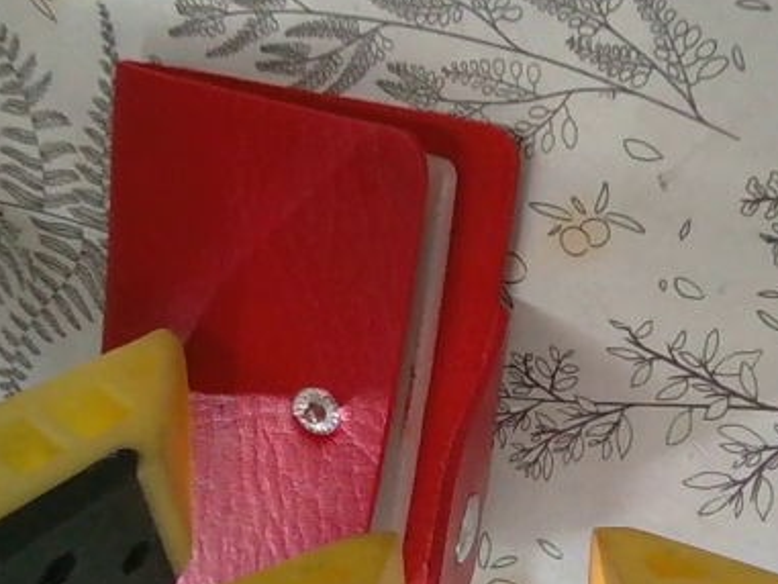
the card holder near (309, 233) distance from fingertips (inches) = 3
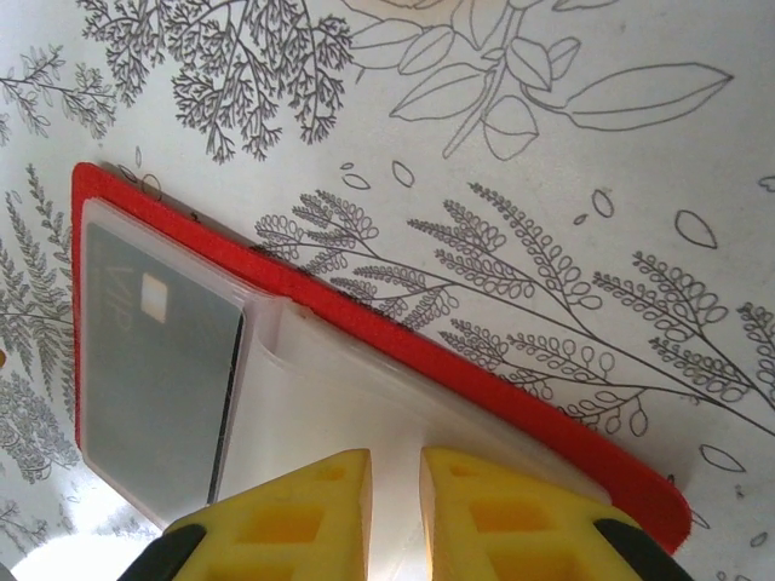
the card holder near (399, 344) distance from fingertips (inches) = 1
